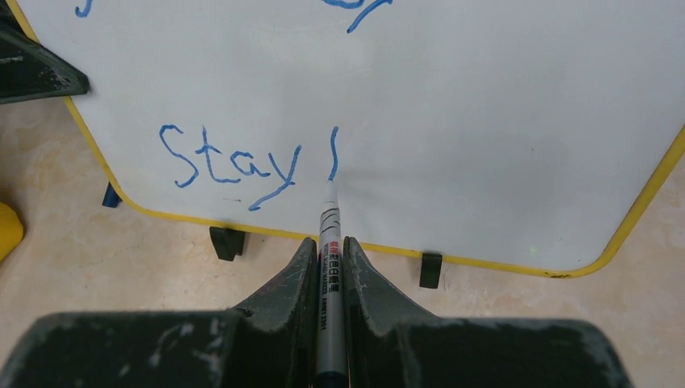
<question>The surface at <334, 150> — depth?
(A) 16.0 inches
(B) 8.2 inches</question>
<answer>(B)</answer>
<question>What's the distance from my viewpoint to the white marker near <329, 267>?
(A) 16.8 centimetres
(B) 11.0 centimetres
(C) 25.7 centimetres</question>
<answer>(B)</answer>
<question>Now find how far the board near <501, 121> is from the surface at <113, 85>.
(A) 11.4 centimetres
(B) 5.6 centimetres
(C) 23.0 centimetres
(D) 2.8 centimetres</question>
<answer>(C)</answer>
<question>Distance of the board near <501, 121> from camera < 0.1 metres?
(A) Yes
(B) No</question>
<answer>(B)</answer>
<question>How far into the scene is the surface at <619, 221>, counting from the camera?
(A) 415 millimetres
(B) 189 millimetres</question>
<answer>(B)</answer>
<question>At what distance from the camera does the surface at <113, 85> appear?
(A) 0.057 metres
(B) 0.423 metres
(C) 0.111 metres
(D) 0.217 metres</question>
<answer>(D)</answer>
